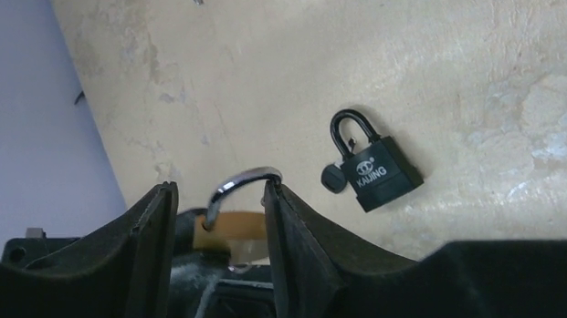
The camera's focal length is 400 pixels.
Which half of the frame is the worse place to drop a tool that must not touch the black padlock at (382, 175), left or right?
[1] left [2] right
[2]
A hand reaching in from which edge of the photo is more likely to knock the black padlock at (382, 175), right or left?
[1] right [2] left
[1]
